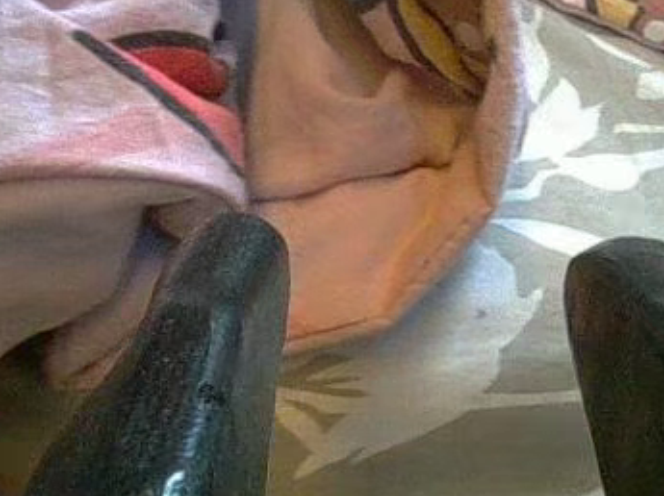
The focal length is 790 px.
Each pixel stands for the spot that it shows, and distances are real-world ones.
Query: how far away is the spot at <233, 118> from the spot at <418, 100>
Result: 0.058 m
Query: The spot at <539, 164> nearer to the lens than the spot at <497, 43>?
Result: no
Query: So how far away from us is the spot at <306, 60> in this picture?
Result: 0.221 m
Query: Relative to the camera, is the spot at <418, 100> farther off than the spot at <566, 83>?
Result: no
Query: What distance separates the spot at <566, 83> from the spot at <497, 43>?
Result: 0.106 m
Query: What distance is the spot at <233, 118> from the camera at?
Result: 0.200 m
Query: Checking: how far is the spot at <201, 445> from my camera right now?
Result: 0.062 m
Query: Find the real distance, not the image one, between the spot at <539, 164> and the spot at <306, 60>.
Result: 0.084 m
